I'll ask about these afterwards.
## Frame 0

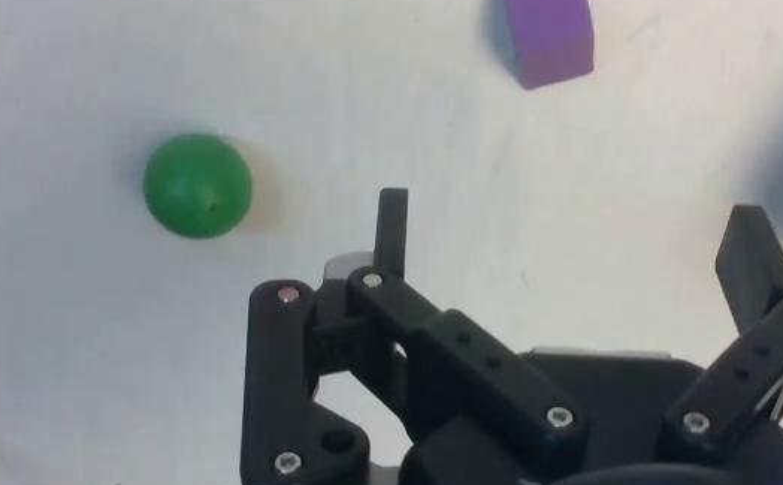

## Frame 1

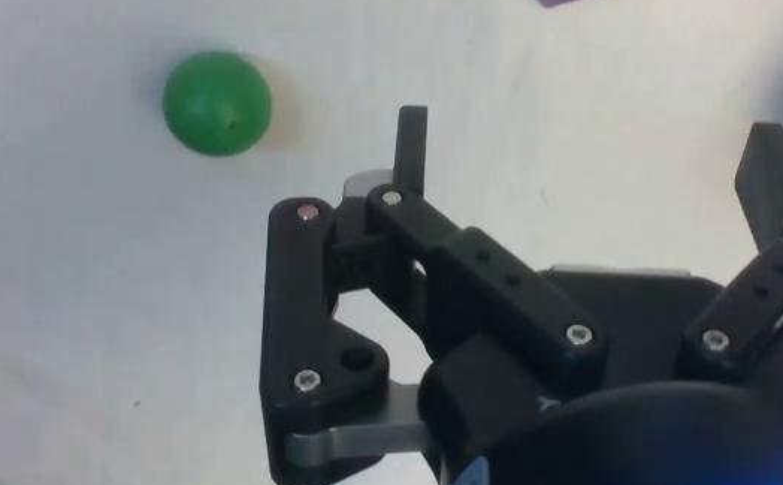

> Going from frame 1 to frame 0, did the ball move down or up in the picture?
down
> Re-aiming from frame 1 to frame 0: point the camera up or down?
up
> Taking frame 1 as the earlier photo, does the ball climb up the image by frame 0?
no
